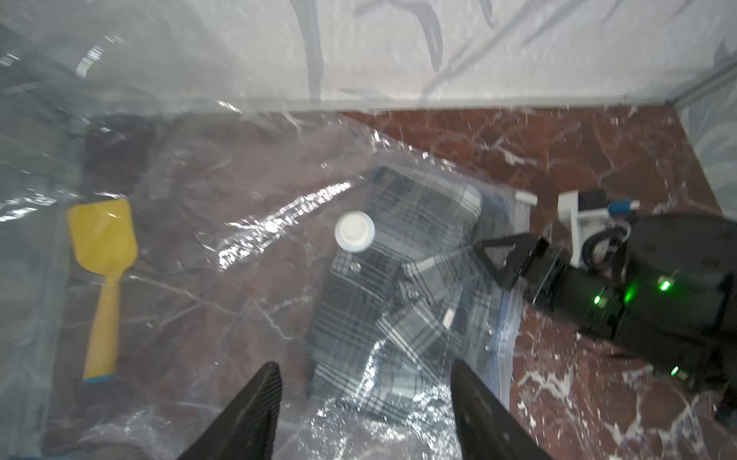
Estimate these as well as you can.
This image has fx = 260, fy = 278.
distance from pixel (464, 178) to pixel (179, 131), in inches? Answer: roughly 18.0 inches
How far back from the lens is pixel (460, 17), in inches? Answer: roughly 14.2 inches
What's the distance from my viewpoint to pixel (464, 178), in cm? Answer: roughly 44.0 centimeters
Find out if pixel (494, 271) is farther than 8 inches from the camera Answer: yes
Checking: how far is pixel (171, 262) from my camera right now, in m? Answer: roughly 0.344 meters
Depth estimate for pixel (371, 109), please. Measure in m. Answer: roughly 0.452 meters
